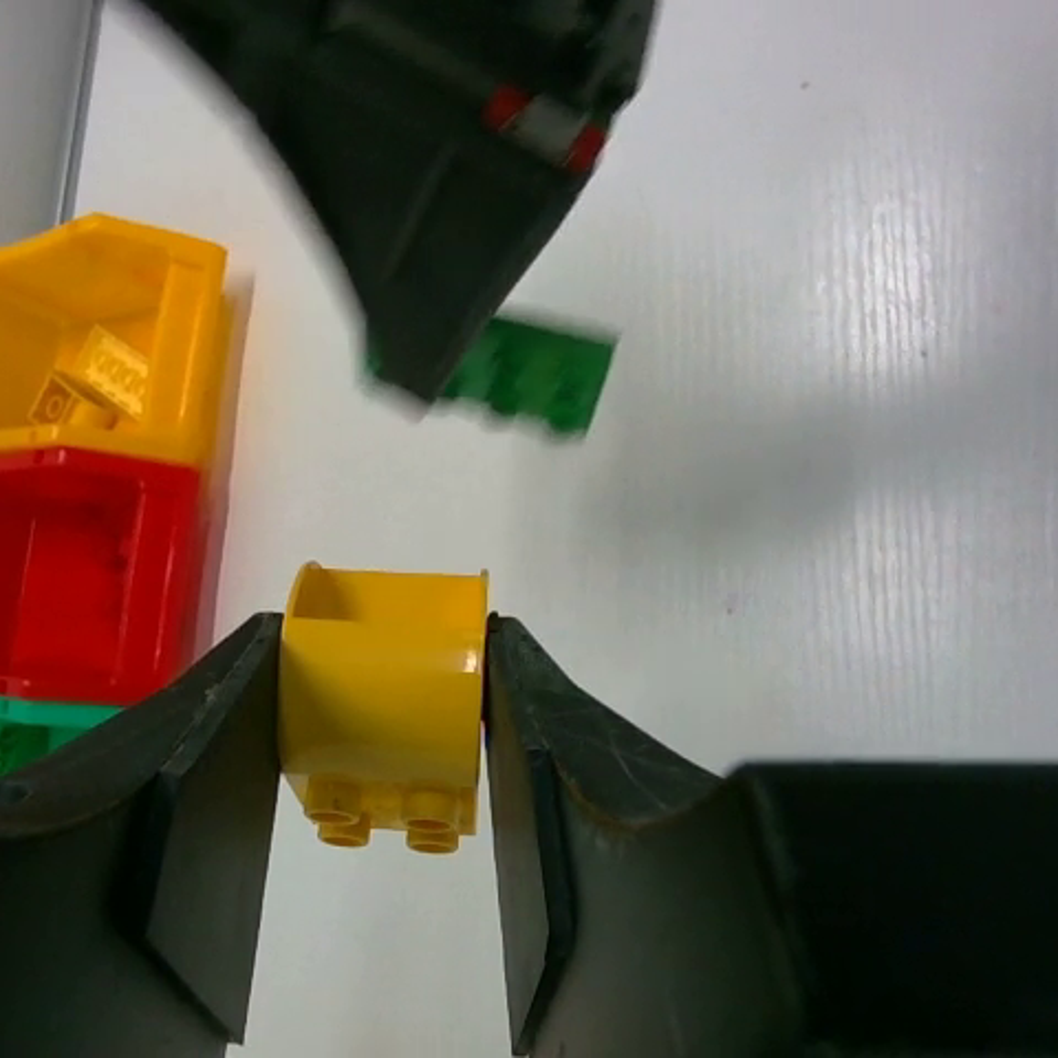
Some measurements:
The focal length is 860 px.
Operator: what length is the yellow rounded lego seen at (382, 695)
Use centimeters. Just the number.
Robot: 4.3
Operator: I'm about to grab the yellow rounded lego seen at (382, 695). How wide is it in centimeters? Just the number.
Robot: 3.1
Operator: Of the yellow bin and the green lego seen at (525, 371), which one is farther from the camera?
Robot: yellow bin
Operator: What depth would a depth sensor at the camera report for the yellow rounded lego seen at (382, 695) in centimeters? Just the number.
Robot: 12.9
